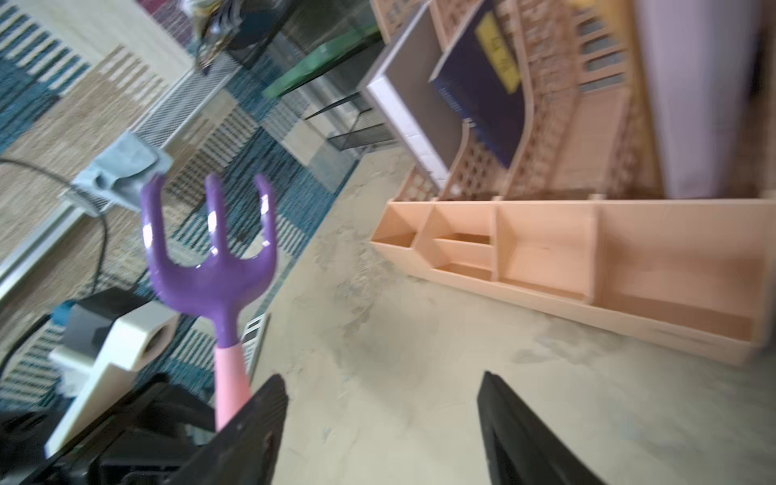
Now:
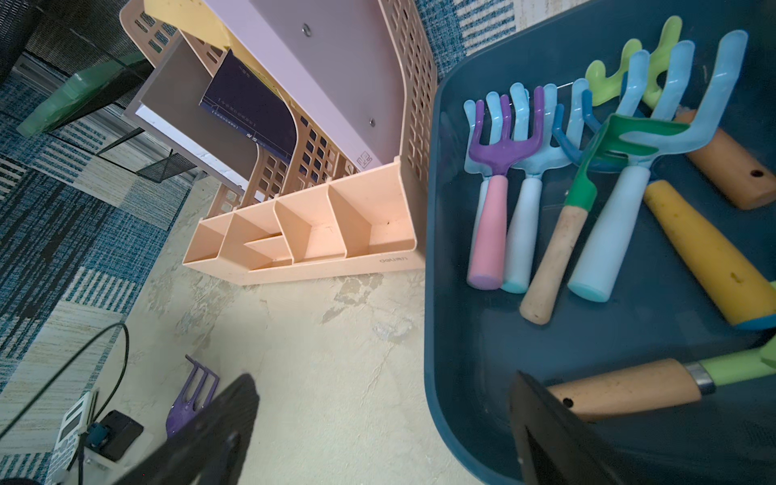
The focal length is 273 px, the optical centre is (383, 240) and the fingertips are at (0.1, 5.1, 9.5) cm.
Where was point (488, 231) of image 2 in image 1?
out of view
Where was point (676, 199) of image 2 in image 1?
out of view
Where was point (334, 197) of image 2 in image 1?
[597, 220]
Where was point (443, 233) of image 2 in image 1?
out of view
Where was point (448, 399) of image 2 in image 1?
out of view
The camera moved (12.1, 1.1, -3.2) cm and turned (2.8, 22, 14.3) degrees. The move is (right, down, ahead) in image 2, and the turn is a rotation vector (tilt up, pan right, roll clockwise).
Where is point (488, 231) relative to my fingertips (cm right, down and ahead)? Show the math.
In image 1: out of view, so can't triangulate
Estimated depth: about 23.1 cm
Right of the camera = (x - centre x) * depth / focal length = (488 - 383) * 23.1 / 273 = 8.9 cm
Down from the camera = (y - centre y) * depth / focal length = (231 - 240) * 23.1 / 273 = -0.8 cm
Offset = (right, down, depth) - fingertips = (8.9, -0.8, 23.1) - (0.1, 5.1, 9.5) = (8.8, -5.9, 13.6) cm
Would closing now pinch that exact spot? no
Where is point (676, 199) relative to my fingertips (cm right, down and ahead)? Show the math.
In image 1: out of view, so can't triangulate
Estimated depth: about 19.6 cm
Right of the camera: about 21.2 cm
Down from the camera: about -2.8 cm
Offset = (right, down, depth) - fingertips = (21.2, -2.8, 19.6) - (0.1, 5.1, 9.5) = (21.1, -7.9, 10.1) cm
Would closing now pinch that exact spot? no
